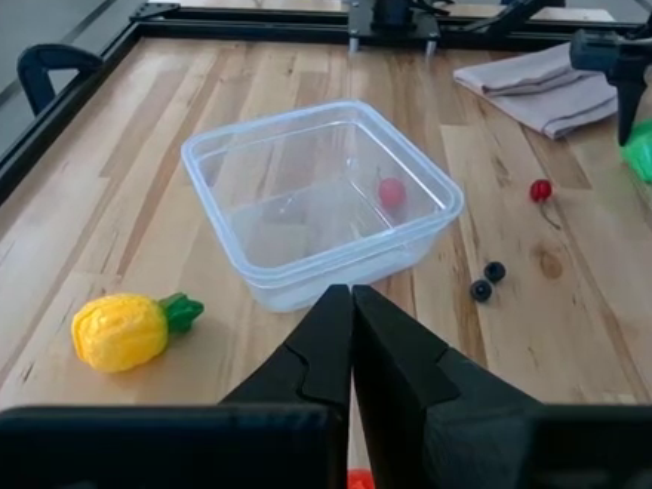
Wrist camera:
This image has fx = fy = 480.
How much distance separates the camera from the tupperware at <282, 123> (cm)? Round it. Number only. 41
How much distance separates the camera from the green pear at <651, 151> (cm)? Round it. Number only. 44
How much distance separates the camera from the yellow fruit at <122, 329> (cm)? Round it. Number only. 29
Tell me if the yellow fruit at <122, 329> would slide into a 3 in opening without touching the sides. yes
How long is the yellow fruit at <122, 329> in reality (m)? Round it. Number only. 0.07
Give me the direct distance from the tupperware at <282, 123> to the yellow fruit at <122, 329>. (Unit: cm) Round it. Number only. 21
